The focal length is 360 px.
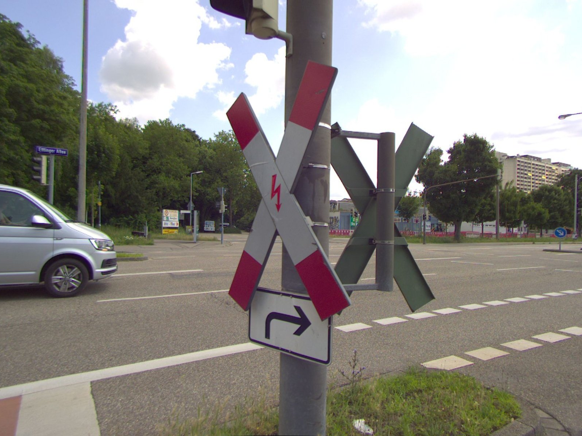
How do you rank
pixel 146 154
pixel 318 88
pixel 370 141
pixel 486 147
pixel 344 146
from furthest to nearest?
pixel 146 154, pixel 486 147, pixel 344 146, pixel 370 141, pixel 318 88

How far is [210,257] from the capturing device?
1251cm

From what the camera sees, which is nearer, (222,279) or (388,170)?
(388,170)

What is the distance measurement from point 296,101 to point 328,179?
47 centimetres

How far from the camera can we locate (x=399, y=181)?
2.46 meters

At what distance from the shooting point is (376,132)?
7.28 ft

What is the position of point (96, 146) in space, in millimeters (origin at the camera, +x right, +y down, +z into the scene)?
(-11687, -4148, 21116)

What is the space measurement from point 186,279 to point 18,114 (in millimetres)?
22789

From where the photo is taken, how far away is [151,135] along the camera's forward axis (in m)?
55.7

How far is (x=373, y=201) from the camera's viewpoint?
2.41 m

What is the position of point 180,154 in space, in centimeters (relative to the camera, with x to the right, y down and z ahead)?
(-1764, -968, 5669)

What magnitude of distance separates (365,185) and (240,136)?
36.0 inches

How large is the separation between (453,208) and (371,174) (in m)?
42.5

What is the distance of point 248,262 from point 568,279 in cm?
876

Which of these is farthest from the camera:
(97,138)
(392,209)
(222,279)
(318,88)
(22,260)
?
(97,138)

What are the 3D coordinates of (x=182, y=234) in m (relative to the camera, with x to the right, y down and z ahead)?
(-9.86, 1.42, 32.06)

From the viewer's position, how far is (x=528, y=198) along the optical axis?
64422mm

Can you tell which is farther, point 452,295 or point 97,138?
point 97,138

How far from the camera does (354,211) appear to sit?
2320mm

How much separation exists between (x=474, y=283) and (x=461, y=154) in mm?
36207

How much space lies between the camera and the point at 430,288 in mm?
7841

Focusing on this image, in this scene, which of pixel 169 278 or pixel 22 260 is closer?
pixel 22 260

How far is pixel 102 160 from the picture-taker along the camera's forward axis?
69.2 ft
